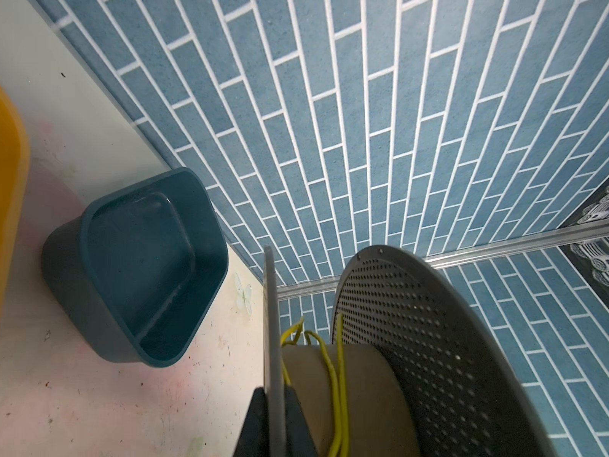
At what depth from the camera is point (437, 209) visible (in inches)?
26.14

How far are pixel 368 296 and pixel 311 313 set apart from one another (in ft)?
2.364

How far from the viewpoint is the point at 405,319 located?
0.119 m

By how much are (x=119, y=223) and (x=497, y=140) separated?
633 mm

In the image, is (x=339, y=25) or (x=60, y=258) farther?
(x=339, y=25)

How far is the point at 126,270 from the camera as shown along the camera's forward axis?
27.5 centimetres

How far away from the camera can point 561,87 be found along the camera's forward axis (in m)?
0.467

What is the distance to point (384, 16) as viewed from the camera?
13.88 inches

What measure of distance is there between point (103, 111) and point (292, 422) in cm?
39.5

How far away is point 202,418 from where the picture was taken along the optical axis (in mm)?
348

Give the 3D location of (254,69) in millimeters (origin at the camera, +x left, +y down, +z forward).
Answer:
(73, -204, 367)

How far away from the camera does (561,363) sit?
654mm

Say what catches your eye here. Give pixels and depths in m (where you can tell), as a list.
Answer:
- teal bin (153, 253): 0.327 m
- yellow cables (335, 380)

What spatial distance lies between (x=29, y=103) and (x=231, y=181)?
1.004 ft

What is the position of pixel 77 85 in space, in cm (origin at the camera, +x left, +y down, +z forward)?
(26.3, -15.4, 27.6)

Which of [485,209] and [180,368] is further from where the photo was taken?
[485,209]

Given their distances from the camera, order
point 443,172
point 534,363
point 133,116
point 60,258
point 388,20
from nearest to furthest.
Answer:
point 60,258 → point 388,20 → point 133,116 → point 443,172 → point 534,363

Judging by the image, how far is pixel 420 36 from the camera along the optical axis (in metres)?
0.377
